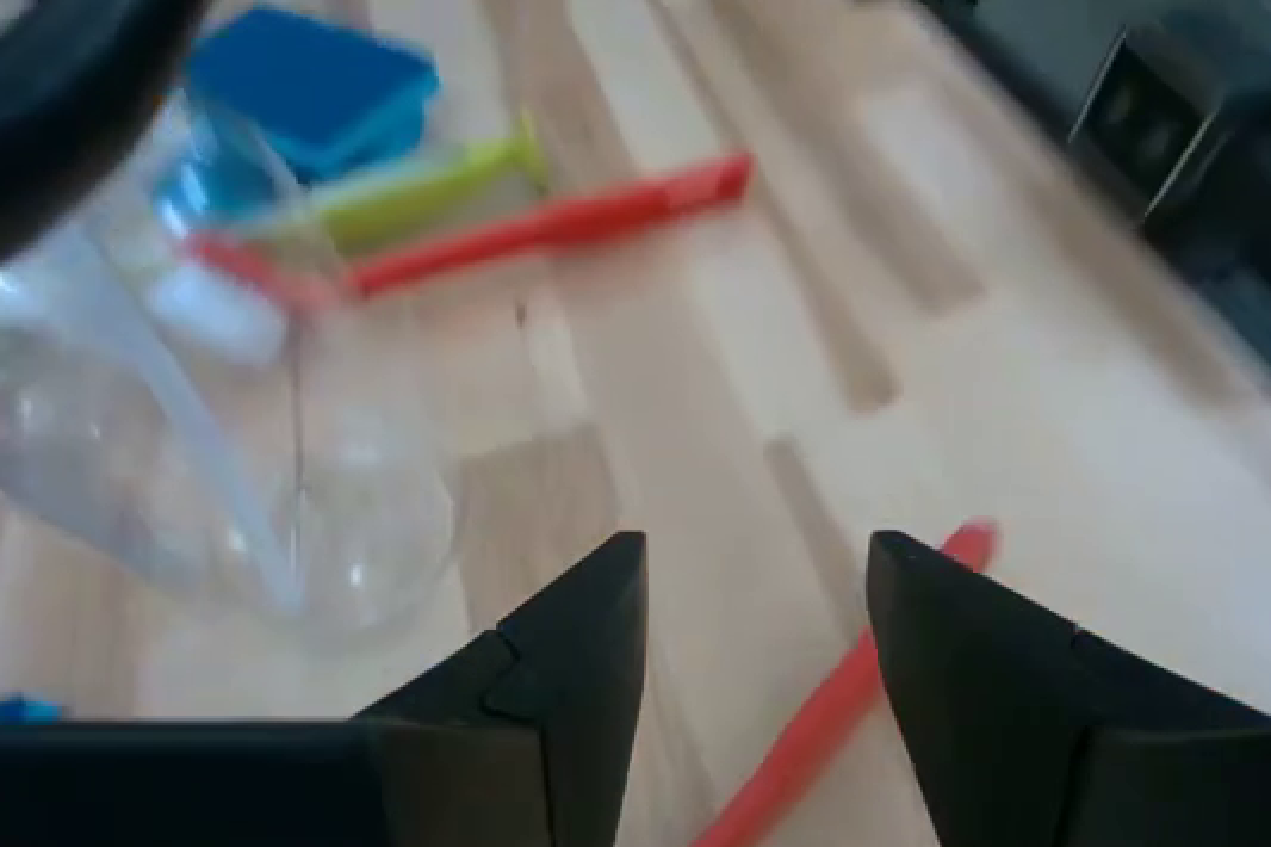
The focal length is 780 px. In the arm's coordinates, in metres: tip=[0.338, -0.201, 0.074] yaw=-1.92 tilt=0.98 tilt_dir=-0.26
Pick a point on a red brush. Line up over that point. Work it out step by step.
Red brush: at (847, 693)
Where the gripper would land: (784, 732)
Offset right in the picture ≈ 0.015 m
Offset up in the picture ≈ 0.009 m
Picture right, in the arm's axes = (cos(yaw), sin(yaw)) = (cos(-1.92), sin(-1.92)) = (-0.342, -0.940)
Picture up, in the arm's axes = (-sin(yaw), cos(yaw)) = (0.940, -0.342)
Move = offset right · picture right + offset up · picture up = 0.015 · (-0.342, -0.940) + 0.009 · (0.940, -0.342) = (0.003, -0.017) m
New position = tip + move = (0.338, -0.201) + (0.003, -0.017) = (0.341, -0.218) m
Distance to move = √(0.003² + (-0.017)²) = 0.017 m
Lined up already (within 0.02 m)? 0.017 < 0.02, so yes
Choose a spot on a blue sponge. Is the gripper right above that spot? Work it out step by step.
Blue sponge: at (335, 87)
Where the gripper would land: (784, 732)
Offset right in the picture ≈ -0.154 m
Offset up in the picture ≈ 0.232 m
Picture right, in the arm's axes = (cos(yaw), sin(yaw)) = (cos(-1.92), sin(-1.92)) = (-0.342, -0.940)
Picture up, in the arm's axes = (-sin(yaw), cos(yaw)) = (0.940, -0.342)
Move = offset right · picture right + offset up · picture up = -0.154 · (-0.342, -0.940) + 0.232 · (0.940, -0.342) = (0.271, 0.065) m
New position = tip + move = (0.338, -0.201) + (0.271, 0.065) = (0.609, -0.136) m
Distance to move = √(0.271² + 0.065²) = 0.279 m
Lined up (within 0.02 m)? 0.279 ≥ 0.02, so no
